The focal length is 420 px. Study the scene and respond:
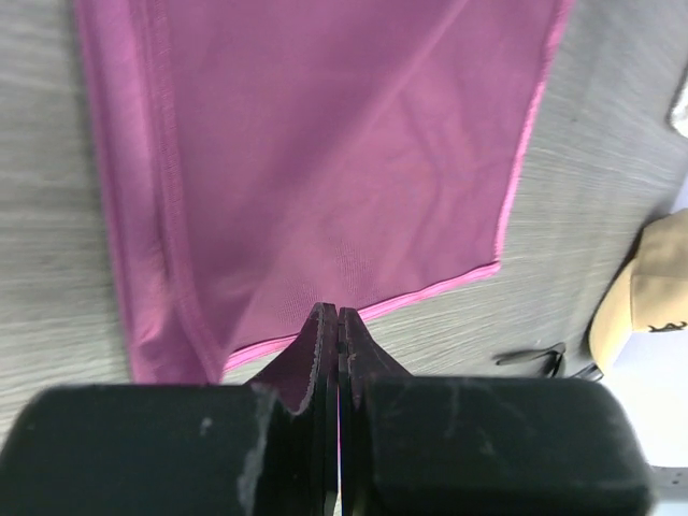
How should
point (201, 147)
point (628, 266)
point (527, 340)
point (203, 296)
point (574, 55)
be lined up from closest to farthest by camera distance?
point (201, 147), point (203, 296), point (574, 55), point (527, 340), point (628, 266)

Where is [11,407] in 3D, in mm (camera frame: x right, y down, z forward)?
(-104, 46, 131)

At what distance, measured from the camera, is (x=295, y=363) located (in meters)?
0.091

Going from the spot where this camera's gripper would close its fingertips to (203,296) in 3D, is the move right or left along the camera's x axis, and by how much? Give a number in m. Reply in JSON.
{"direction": "left", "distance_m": 0.051}

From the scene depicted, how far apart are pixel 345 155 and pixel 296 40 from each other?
0.050 metres

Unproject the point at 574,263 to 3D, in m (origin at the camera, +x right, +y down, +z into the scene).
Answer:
(0.238, 0.004, 0.435)

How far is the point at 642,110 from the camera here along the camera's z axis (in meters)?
0.404

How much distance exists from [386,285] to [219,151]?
0.405 feet

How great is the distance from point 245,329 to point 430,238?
0.398 feet

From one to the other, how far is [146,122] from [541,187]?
285 millimetres

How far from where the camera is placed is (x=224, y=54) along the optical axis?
134 mm

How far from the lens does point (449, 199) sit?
24.6cm

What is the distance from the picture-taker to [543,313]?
0.428 m

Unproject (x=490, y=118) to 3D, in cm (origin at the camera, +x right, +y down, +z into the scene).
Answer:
(8.4, -8.1, 24.2)

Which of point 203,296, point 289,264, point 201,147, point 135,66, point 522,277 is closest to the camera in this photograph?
point 135,66

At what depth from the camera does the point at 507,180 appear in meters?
0.280

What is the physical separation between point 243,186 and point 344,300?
0.281ft

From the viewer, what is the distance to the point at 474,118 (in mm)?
232

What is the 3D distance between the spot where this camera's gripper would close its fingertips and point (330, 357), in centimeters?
5.4

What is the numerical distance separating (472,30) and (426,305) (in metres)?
0.157

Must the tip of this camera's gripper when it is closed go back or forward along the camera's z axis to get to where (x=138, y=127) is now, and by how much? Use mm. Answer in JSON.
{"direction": "back", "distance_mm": 24}

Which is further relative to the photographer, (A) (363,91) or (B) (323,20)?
(A) (363,91)

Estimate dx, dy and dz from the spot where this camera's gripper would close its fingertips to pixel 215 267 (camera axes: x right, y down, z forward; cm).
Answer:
(-4.6, -1.6, 1.0)

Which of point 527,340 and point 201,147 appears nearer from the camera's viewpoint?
point 201,147

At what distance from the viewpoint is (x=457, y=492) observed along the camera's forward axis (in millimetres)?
29

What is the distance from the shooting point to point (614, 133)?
379 millimetres

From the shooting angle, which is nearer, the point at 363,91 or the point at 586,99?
the point at 363,91
